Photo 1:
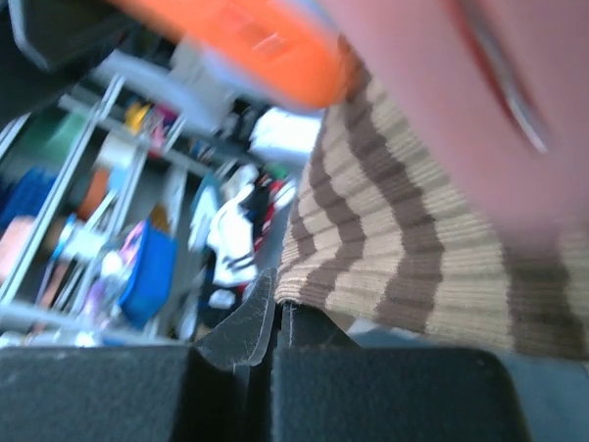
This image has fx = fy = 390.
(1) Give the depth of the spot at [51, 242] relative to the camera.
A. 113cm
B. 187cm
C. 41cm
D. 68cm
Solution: B
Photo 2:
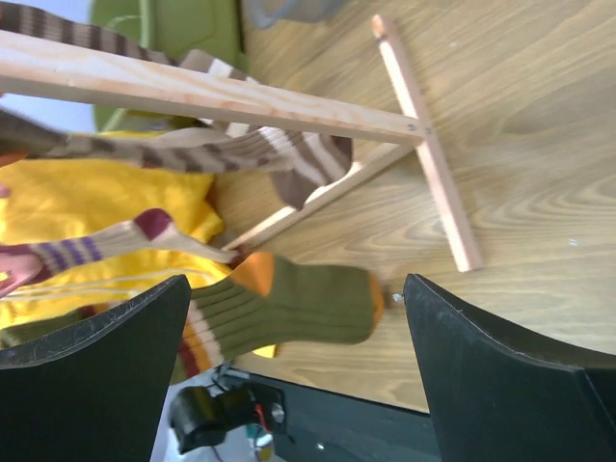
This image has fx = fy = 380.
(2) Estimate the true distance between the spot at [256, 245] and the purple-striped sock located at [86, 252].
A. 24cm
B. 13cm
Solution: A
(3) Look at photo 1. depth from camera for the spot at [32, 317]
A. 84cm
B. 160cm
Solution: B
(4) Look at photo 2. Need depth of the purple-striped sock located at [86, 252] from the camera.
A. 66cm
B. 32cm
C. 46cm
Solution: C
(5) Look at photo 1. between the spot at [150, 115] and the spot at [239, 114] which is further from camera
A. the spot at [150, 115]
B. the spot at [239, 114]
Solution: A
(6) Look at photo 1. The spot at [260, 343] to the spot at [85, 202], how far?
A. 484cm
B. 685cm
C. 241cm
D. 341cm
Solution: C
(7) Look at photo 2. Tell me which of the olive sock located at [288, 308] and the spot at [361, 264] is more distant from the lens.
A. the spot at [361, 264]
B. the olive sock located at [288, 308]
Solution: A
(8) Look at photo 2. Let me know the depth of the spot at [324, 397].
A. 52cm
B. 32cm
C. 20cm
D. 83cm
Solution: A
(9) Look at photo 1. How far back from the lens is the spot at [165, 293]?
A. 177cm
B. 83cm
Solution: A
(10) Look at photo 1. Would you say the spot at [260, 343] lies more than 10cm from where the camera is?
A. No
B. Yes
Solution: A
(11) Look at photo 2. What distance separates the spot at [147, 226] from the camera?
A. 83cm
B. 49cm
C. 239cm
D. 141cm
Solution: B
